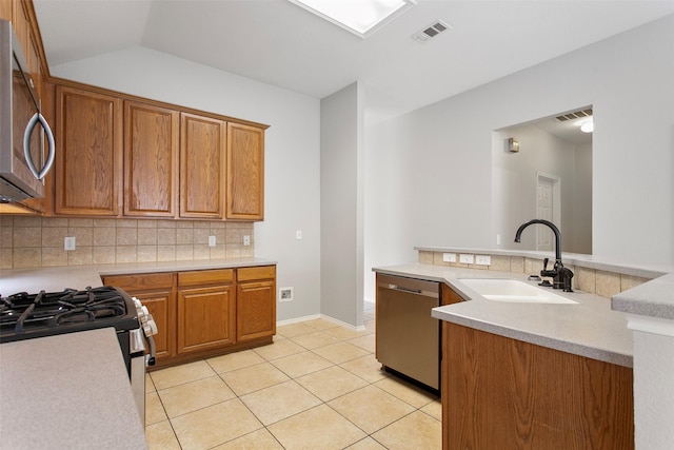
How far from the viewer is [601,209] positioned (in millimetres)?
3023

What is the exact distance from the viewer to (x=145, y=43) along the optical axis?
3.15 metres

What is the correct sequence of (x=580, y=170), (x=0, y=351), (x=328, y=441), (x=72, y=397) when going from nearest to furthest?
(x=72, y=397)
(x=0, y=351)
(x=328, y=441)
(x=580, y=170)

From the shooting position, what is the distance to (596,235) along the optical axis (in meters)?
3.05

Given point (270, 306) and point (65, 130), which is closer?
point (65, 130)

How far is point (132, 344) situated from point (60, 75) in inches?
115

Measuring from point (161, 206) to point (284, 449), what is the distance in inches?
87.5

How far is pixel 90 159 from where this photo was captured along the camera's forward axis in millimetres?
2635

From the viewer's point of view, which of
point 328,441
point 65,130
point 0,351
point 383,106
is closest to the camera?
point 0,351

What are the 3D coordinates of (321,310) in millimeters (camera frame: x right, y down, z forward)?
(-202, 1127, 4379)

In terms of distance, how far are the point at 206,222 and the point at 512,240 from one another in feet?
12.3

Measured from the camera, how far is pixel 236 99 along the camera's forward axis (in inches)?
150

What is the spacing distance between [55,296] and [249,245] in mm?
2373

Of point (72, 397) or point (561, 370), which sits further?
point (561, 370)

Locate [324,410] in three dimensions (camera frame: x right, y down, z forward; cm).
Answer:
(-8, 123, 220)

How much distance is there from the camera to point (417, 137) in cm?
488

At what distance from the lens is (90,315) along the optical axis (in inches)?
44.6

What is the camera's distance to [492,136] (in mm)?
3941

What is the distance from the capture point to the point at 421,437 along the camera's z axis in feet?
6.26

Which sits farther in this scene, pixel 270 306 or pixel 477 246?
pixel 477 246

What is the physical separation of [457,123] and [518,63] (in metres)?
0.97

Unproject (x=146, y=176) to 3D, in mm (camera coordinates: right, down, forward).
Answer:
(-1662, -424, 2898)

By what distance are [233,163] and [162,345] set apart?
5.83 ft
